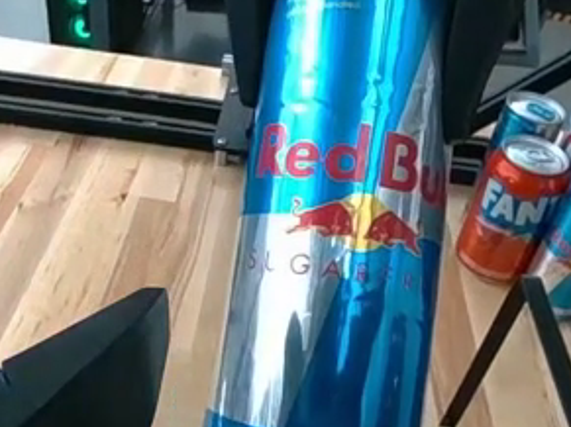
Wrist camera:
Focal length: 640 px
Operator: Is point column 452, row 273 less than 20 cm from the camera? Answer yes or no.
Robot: no
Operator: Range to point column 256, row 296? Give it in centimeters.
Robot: ~14.3 cm
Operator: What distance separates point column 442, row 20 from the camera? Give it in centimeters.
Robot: ~15.3 cm
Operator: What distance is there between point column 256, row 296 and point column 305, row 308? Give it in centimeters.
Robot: ~1.2 cm
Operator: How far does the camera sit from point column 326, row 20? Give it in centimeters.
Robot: ~15.1 cm
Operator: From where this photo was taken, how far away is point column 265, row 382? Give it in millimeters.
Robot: ~137 mm
